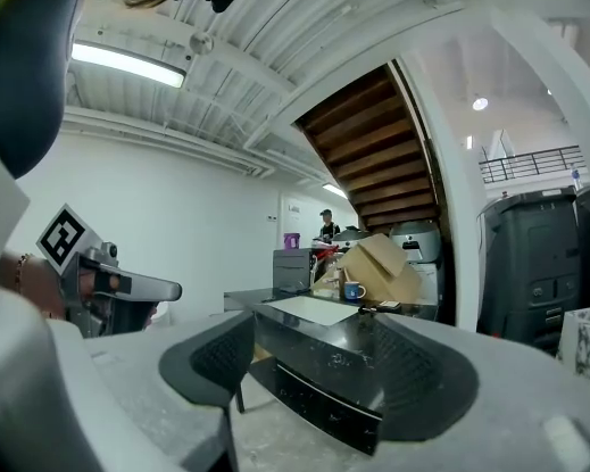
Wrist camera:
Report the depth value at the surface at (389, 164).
1.9 metres
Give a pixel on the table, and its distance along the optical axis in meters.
(326, 381), 0.4 metres
